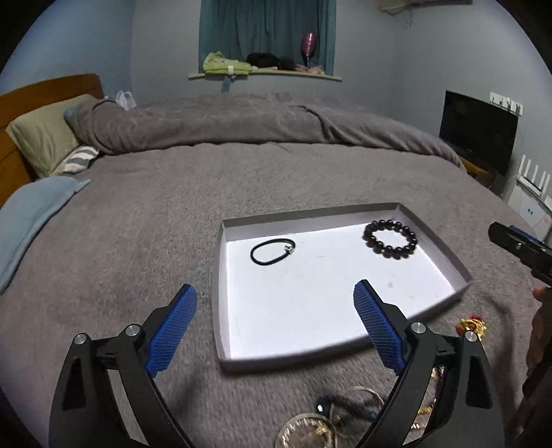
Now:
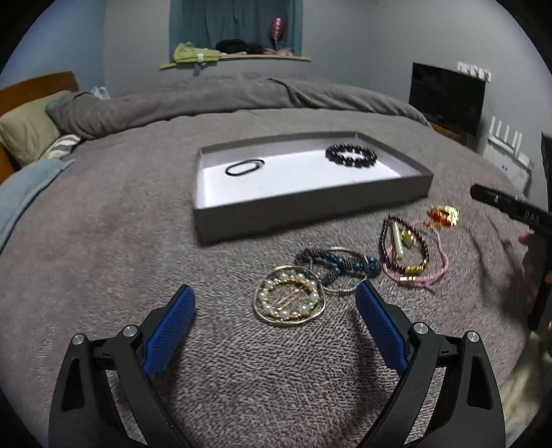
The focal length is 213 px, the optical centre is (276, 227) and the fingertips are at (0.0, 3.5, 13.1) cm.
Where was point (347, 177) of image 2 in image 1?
[385, 276]
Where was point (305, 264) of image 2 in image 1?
[326, 408]
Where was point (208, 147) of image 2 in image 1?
[231, 220]
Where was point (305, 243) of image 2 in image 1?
[330, 381]
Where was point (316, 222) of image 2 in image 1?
[344, 355]
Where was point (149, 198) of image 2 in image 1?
[164, 281]
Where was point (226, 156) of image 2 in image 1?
[251, 230]
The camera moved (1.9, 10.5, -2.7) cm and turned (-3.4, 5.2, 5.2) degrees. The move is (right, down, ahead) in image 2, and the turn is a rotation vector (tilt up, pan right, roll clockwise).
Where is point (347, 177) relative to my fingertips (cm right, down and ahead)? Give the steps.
Same point in image 1: (385, 276)
Lens distortion: too large to triangulate
Estimated depth ≈ 27.7 cm
Right of the camera ≈ 9.9 cm
Down from the camera ≈ -7.0 cm
From the fingertips = (right, down, depth) - fingertips = (9.9, -7.0, 27.7) - (0.0, 3.5, 13.1) = (9.9, -10.5, 14.6) cm
If I closed now, would that point be between the fingertips? no
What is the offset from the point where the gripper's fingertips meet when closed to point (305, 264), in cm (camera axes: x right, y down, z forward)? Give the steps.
Same point in image 1: (326, 408)
Lens distortion: too large to triangulate
Estimated depth ≈ 15.9 cm
Right of the camera = (x - centre x) × depth / focal length = (305 - 276) × 15.9 / 213 = 2.2 cm
Down from the camera = (y - centre y) × depth / focal length = (264 - 227) × 15.9 / 213 = 2.8 cm
From the fingertips = (right, down, depth) - fingertips = (2.2, 2.8, 15.9) - (0.0, 3.5, 13.1) = (2.2, -0.7, 2.8) cm
If I closed now, would that point be between the fingertips? no
